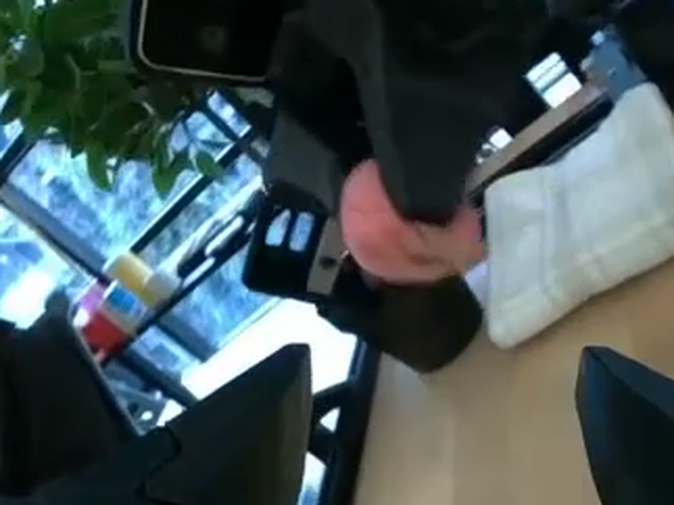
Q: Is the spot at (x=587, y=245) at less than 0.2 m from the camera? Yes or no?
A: No.
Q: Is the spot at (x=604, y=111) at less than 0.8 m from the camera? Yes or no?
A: Yes.
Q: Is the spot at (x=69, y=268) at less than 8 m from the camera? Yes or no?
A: Yes.
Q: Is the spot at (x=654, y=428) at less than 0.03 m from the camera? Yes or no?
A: No.
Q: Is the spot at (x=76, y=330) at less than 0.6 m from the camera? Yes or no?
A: No.
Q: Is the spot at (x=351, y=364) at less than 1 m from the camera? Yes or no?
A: Yes.
